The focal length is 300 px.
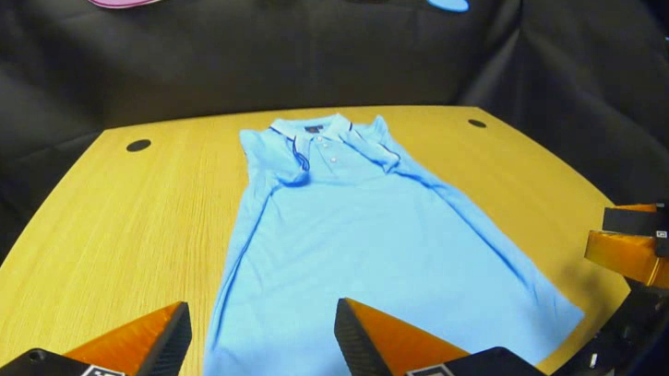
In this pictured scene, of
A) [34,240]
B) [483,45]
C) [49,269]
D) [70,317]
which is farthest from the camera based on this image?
[483,45]

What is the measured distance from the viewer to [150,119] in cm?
57.3

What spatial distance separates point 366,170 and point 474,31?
63.7 cm

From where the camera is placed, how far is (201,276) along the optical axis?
25.8 cm

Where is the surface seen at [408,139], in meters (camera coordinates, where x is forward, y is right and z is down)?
(0.576, 0.152, -0.108)

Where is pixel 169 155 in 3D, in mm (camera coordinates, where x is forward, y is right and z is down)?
(465, -293, -68)

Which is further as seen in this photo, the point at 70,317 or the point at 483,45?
the point at 483,45

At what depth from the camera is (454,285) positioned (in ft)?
0.906

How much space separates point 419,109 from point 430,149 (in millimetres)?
263

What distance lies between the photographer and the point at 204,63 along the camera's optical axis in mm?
529

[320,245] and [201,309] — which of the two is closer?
[201,309]

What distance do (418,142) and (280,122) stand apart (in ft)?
0.912

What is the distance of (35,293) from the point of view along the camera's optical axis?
173 millimetres

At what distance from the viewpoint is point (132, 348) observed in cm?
7.4

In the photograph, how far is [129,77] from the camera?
0.480 meters

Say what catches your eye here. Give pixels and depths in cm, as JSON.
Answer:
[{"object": "whole blue shirt", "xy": [358, 264], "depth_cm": 29.4}, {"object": "wooden table", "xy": [109, 236], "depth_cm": 27.5}]

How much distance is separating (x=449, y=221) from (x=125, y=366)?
36.8 cm

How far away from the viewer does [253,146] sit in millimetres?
510
